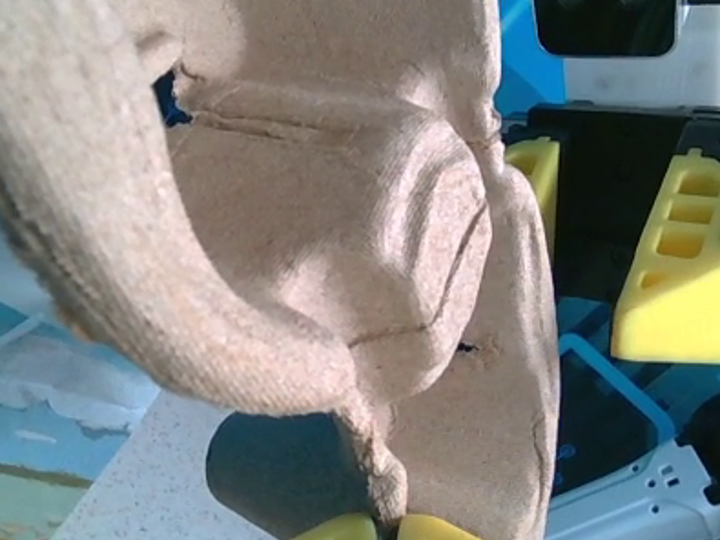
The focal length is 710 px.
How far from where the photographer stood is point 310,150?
97 mm

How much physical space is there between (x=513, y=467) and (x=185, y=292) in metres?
0.08

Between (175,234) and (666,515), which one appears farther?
(666,515)

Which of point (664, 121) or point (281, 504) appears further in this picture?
point (664, 121)

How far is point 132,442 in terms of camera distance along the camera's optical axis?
2.034 feet

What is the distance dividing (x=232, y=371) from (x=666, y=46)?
0.630 feet

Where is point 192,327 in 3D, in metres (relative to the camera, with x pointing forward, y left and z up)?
(0.062, 0.015, -0.005)

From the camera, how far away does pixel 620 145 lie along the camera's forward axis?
0.739 feet

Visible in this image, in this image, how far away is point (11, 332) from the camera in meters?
0.31

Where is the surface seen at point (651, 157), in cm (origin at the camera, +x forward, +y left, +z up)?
(22.3, -9.2, 3.5)

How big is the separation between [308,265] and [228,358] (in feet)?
0.07

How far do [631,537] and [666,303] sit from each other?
368 mm

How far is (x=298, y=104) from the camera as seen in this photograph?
0.332 feet

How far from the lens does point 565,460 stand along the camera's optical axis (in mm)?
844

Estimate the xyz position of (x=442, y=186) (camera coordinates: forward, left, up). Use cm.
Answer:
(9.7, -1.1, 1.1)

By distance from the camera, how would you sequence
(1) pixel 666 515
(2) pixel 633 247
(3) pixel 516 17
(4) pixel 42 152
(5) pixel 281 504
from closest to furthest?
(4) pixel 42 152 < (5) pixel 281 504 < (2) pixel 633 247 < (1) pixel 666 515 < (3) pixel 516 17

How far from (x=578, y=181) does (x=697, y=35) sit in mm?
56

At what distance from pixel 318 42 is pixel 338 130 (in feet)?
0.06

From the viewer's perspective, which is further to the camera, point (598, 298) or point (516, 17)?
point (516, 17)

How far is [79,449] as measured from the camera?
37.9 cm

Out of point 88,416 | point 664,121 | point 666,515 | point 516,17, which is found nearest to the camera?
point 664,121

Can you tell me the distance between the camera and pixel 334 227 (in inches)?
3.45

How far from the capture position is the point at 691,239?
0.18m
